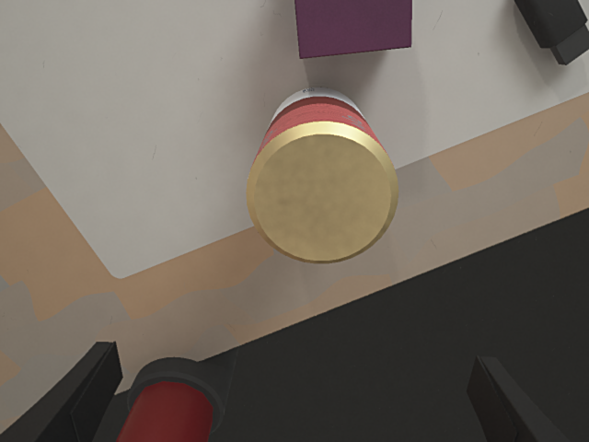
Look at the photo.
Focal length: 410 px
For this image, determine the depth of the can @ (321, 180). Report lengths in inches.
6.7 inches
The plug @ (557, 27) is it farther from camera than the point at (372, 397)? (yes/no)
no
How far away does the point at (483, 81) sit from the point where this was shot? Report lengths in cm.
26.5 centimetres
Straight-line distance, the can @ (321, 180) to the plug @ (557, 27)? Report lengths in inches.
7.2 inches
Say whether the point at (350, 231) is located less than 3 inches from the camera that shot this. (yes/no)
no
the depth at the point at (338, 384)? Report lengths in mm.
1273 millimetres
